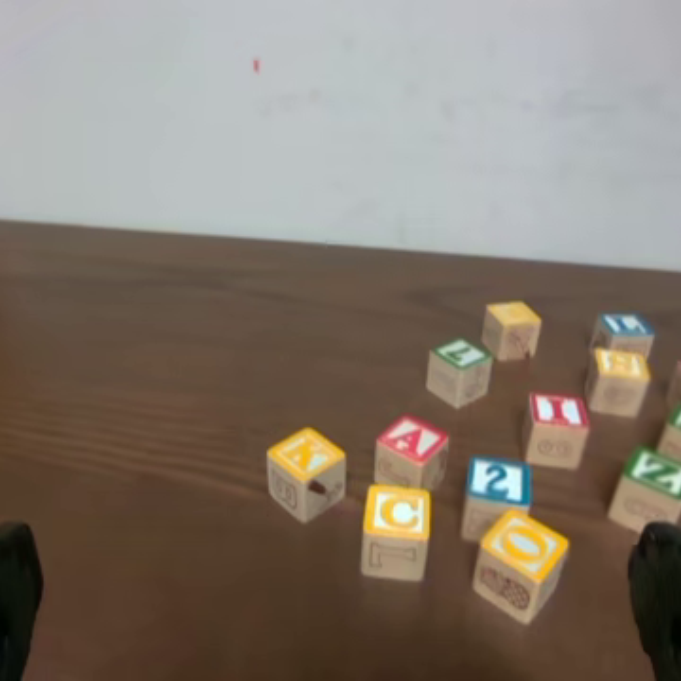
Q: Without any mirroring error, which side of the gripper does the green-faced cube seen at (659, 479) show up on in the camera image, left or right?
A: right
Q: If the goal is to get the green-faced cube seen at (659, 479) farther from the photo's vertical midline, should I tap its left or right side?
A: left
